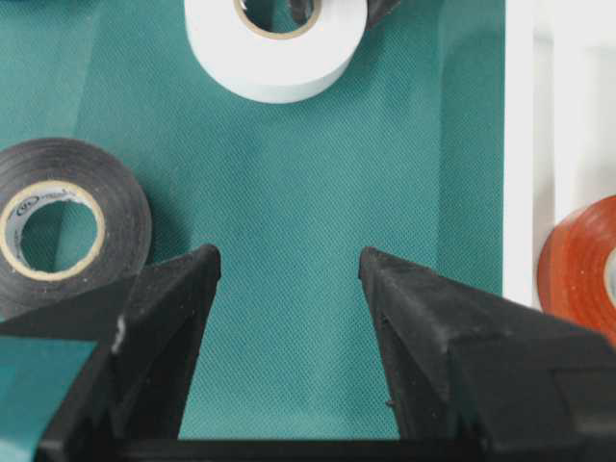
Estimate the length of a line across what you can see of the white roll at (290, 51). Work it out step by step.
True span ≈ 6.5 cm
Edges: (193, 51), (354, 51)
Span in pixels = 354 − 193 = 161 px
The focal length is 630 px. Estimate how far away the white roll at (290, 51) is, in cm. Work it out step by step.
Depth = focal length × true span / span in pixels = 630 × 6.5 / 161 = 25.4 cm
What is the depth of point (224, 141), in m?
0.260
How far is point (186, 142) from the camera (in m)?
0.257
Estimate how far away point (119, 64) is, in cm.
26.0
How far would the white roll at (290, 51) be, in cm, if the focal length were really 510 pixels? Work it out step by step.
Depth = focal length × true span / span in pixels = 510 × 6.5 / 161 = 20.6 cm
